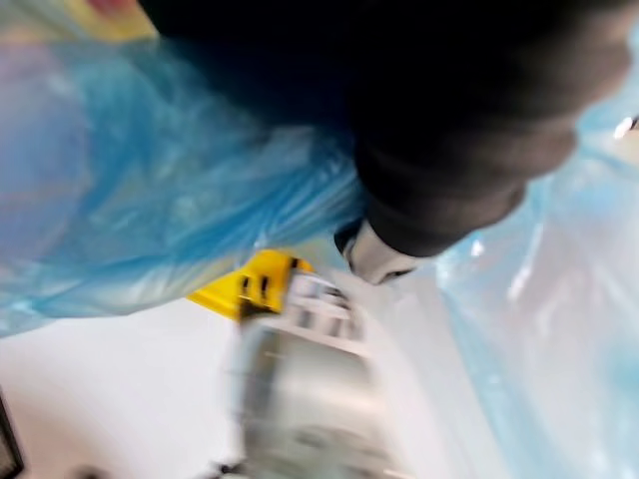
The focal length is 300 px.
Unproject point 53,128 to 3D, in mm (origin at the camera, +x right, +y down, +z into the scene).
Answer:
(-108, -47, 117)

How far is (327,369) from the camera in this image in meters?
0.149

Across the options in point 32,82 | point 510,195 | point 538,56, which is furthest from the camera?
point 32,82

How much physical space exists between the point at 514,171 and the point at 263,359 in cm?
13.9

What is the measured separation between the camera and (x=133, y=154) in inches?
3.96

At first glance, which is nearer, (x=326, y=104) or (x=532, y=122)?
(x=532, y=122)

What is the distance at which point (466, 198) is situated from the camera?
0.230 feet

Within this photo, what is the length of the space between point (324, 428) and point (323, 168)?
0.359 feet

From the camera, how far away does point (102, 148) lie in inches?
4.07

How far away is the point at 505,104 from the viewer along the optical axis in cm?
5.4

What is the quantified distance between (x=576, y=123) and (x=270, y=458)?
0.491 feet

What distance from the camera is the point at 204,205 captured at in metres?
0.100

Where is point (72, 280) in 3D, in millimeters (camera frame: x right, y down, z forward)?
(-91, 12, 107)

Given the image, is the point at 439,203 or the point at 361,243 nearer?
the point at 439,203

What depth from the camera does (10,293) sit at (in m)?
0.110

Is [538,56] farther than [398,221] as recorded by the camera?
No

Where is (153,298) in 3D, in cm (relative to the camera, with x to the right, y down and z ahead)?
(-6.8, 2.0, 11.7)

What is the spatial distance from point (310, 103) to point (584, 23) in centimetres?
6.7

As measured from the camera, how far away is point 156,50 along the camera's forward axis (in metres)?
0.096

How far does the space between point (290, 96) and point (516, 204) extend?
0.072m

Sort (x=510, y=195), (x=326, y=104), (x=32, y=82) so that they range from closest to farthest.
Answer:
(x=510, y=195) < (x=326, y=104) < (x=32, y=82)

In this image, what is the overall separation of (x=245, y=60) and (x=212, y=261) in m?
0.067

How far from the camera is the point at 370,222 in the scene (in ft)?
0.293
